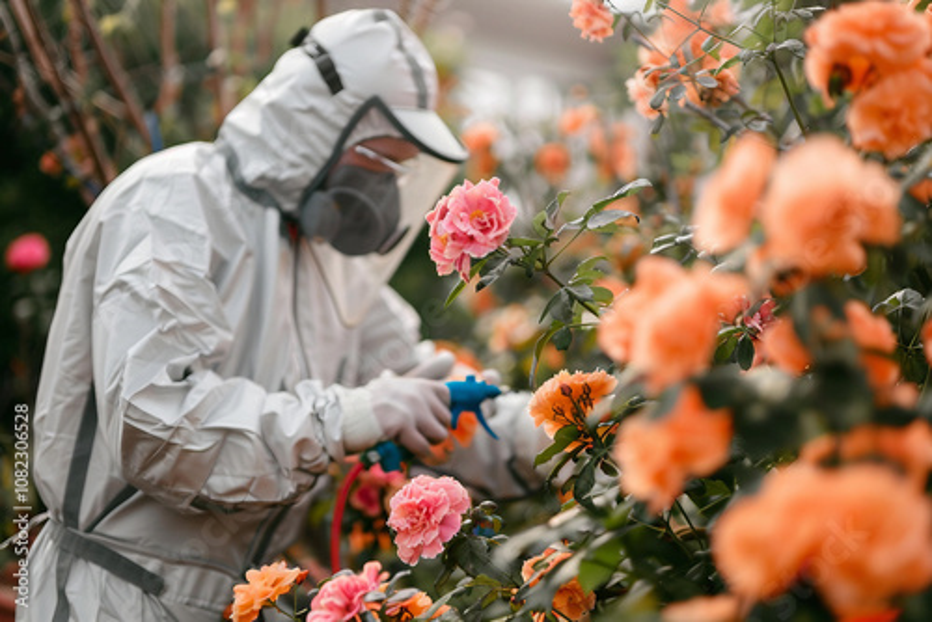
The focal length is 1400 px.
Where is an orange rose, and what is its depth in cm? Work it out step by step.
Position in the image: (668, 321)
Edges: (617, 362), (729, 274)
Size in pixels = sqrt((729 - 617)^2 + (362 - 274)^2) = 142 px
True size ≈ 8.6 cm
Distance = focal length * true size / size in pixels = 1400 * 8.6 / 142 = 84.8 cm
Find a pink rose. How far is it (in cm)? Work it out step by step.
Position in the image: (468, 226)
Edges: (437, 272), (496, 177)
Size in pixels = sqrt((496 - 437)^2 + (272 - 177)^2) = 112 px
True size ≈ 9.5 cm
Distance = focal length * true size / size in pixels = 1400 * 9.5 / 112 = 118.8 cm
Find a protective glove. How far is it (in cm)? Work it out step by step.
Position in the image: (396, 414)
Edges: (345, 418), (448, 408)
Size in pixels = sqrt((448 - 345)^2 + (418 - 408)^2) = 103 px
True size ≈ 10.4 cm
Distance = focal length * true size / size in pixels = 1400 * 10.4 / 103 = 141.4 cm
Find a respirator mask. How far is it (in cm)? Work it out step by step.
Position in the image: (355, 211)
Edges: (301, 218), (399, 205)
Size in pixels = sqrt((399 - 301)^2 + (218 - 205)^2) = 99 px
True size ≈ 11.2 cm
Distance = focal length * true size / size in pixels = 1400 * 11.2 / 99 = 158.4 cm
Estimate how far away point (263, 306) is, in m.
1.505
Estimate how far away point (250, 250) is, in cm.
150.1
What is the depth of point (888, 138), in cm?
93.8
